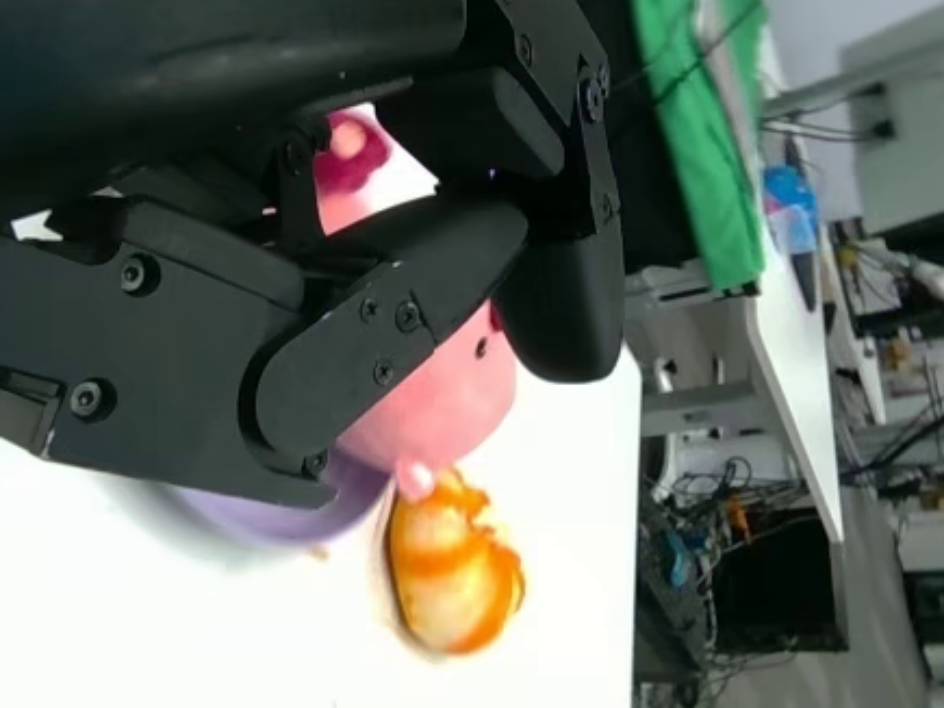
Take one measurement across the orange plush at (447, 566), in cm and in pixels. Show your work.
Physical span ~ 6.9 cm
Edge pixels: (393, 594), (502, 539)
Apparent span = sqrt((502 - 393)**2 + (594 - 539)**2) = 122 px
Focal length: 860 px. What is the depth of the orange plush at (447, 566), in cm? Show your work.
Distance = focal length * physical span / apparent span = 860 * 6.9 / 122 = 48.6 cm
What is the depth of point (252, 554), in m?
0.380
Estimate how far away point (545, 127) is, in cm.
13.7
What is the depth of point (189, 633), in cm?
34.1
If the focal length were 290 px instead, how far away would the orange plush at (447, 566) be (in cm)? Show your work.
Distance = focal length * physical span / apparent span = 290 * 6.9 / 122 = 16.4 cm
